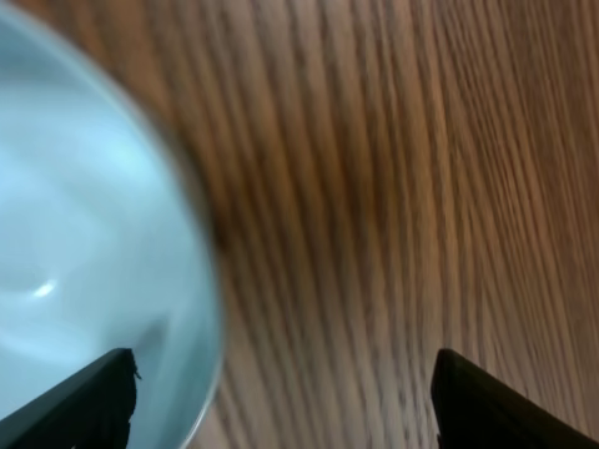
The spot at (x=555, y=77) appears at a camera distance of 4.3 in.
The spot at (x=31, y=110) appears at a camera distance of 4.2 in.
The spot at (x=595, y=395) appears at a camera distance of 5.5 in.
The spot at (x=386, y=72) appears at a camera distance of 4.2 in.
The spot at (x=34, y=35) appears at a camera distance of 4.0 in.
